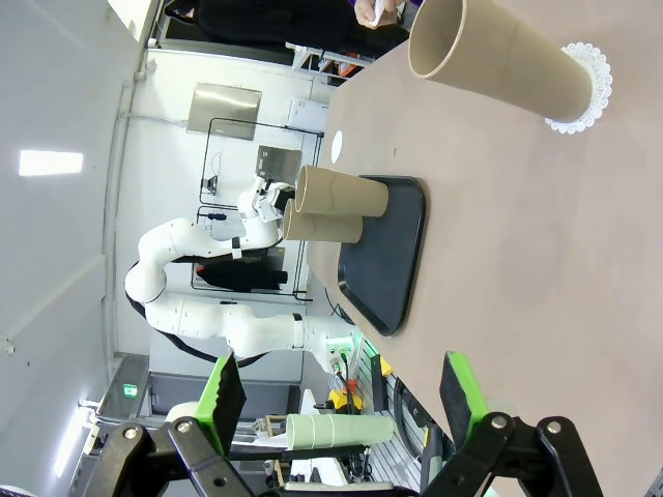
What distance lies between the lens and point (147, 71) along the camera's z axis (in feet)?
11.946

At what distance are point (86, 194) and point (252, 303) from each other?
2.312 m

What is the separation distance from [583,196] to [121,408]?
4.694 metres

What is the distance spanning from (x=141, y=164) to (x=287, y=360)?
302.7cm

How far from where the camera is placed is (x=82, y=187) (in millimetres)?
2895

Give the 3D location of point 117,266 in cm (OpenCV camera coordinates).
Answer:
(-264.2, 10.2, 400.5)

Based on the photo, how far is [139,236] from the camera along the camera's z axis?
13.137 feet

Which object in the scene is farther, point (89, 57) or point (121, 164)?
point (121, 164)

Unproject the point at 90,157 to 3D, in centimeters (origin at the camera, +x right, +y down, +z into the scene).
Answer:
(-233.4, -95.0, 294.5)

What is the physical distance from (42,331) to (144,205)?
2.050m

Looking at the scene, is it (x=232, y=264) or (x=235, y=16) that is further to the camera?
(x=232, y=264)

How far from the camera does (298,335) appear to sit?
108.9cm

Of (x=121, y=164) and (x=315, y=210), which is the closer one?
(x=315, y=210)

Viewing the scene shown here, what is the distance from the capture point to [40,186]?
209.8cm

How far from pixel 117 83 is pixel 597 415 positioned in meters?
4.307

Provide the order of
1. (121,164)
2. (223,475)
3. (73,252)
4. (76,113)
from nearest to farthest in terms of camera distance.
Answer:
(223,475)
(76,113)
(73,252)
(121,164)

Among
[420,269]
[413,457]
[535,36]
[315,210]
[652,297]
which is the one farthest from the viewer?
[413,457]

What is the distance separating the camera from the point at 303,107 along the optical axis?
419.9 centimetres

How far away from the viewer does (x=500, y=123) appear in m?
0.390

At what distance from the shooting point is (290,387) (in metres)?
4.977

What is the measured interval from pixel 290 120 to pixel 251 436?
3568 mm

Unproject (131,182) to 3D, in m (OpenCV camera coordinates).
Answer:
(-2.389, -0.875, 3.860)

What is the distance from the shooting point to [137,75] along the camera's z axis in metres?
3.575
